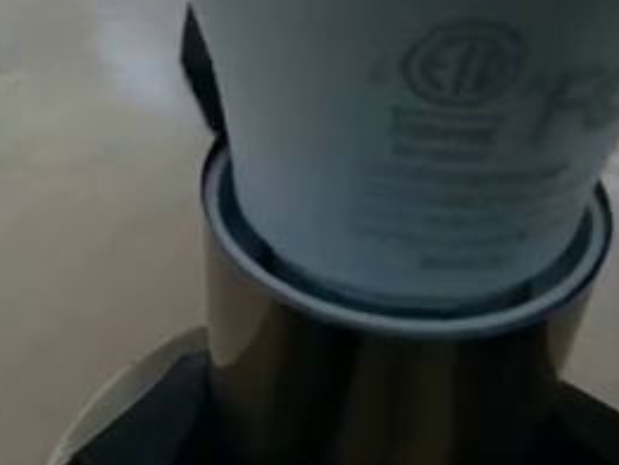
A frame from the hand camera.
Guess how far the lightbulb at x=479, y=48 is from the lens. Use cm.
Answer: 5.1 cm
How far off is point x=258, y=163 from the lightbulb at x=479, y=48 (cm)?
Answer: 2.2 cm
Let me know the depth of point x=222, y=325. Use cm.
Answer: 7.8 cm
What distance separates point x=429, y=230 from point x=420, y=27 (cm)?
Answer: 1.8 cm
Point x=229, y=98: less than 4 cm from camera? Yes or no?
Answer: no
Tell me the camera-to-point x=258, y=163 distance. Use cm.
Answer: 6.6 cm
